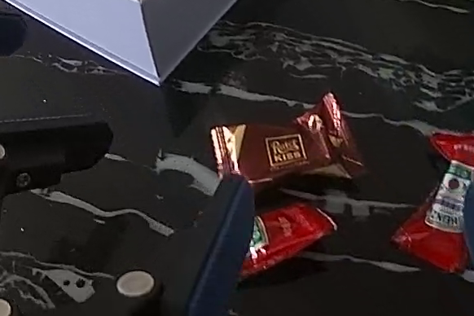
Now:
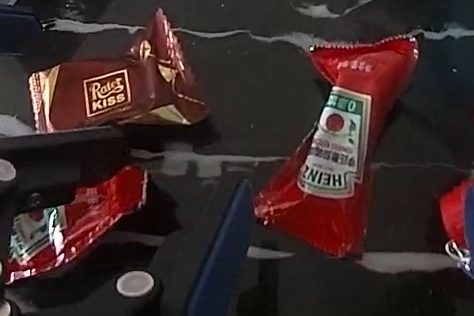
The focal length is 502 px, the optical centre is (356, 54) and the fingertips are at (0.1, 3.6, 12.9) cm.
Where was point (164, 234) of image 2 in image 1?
[330, 253]
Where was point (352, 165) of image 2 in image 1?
[462, 212]
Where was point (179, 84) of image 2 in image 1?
[344, 149]
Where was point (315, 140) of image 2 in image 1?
[440, 195]
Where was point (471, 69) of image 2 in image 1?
out of view
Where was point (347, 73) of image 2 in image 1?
[461, 152]
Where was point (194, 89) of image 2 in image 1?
[354, 154]
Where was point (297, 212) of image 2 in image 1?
[425, 240]
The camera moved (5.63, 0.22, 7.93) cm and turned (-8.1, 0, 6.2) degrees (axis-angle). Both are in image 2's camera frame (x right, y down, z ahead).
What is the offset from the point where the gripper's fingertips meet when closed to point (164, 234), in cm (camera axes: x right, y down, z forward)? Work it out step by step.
Match in image 1: (330, 253)
Lens distortion: too large to triangulate
Depth: about 14.4 cm
Right of the camera: about -6.1 cm
Down from the camera: about 5.7 cm
Offset = (right, down, depth) - fingertips = (-6.1, 5.7, 14.4) - (0.1, 3.6, 12.9) = (-6.2, 2.1, 1.5) cm
If I closed now, would that point be between the fingertips? no
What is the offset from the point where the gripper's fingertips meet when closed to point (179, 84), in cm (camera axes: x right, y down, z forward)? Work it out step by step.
Match in image 1: (344, 149)
Lens distortion: small
With the camera's turn undone = (344, 149) rotated by (8.1, 0, -6.2) degrees = (351, 78)
Shift in x = 351 - 179 = 172 px
Pixels from centre = 351 - 356 = -5 px
Depth = (focal length * move right - pixels from centre * move ahead) / shift = (502 * 5.63 - (-5) * 7.93) / 172 = (2826.26 - (-39.65)) / 172 = 2865.91 / 172 = 16.7 cm
Right of the camera: about -6.2 cm
Down from the camera: about 1.0 cm
Offset = (right, down, depth) - fingertips = (-6.2, 1.0, 16.7) - (0.1, 3.6, 12.9) = (-6.3, -2.6, 3.8) cm
If I closed now, would that point be between the fingertips? no
